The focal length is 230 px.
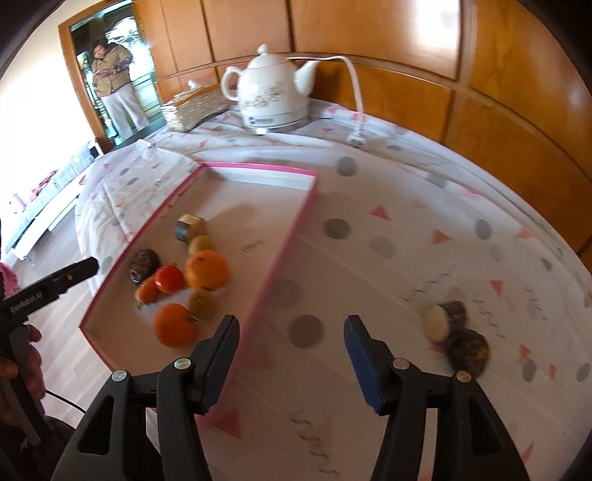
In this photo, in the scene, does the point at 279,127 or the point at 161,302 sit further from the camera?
the point at 279,127

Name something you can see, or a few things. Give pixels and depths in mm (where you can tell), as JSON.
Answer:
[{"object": "glossy red tomato", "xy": [169, 278], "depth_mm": 201}, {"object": "shallow cardboard tray", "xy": [285, 237]}]

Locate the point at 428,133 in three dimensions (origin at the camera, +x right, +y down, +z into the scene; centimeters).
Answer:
(26.2, -23.8, 32.9)

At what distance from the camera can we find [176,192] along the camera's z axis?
0.927ft

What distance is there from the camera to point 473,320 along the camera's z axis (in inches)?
6.96

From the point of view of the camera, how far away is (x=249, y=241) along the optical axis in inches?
9.73

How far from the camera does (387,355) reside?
0.079m

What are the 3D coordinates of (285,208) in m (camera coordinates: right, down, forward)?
(-0.007, -0.061, 0.271)

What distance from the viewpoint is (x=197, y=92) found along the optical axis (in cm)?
47.3

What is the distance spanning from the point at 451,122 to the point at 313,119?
296 mm

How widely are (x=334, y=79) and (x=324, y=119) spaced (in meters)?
0.103

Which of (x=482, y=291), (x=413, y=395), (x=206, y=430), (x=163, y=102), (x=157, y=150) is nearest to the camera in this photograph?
(x=413, y=395)

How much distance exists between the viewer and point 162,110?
0.490 m

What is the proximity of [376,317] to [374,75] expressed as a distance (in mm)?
437

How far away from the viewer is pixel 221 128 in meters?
0.472

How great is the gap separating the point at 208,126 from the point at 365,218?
1.620ft

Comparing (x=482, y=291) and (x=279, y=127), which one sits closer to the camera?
(x=482, y=291)

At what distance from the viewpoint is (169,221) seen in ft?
0.921
